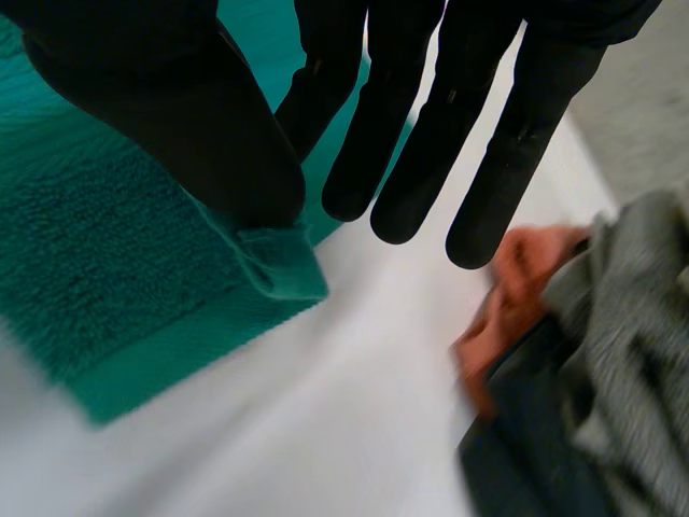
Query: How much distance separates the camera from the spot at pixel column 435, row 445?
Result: Looks like 9.4 inches.
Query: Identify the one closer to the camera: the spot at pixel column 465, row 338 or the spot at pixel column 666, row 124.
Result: The spot at pixel column 465, row 338 sits closer.
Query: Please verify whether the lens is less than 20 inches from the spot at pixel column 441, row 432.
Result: Yes
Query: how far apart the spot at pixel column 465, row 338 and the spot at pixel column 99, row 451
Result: Around 8.4 inches, point to point.
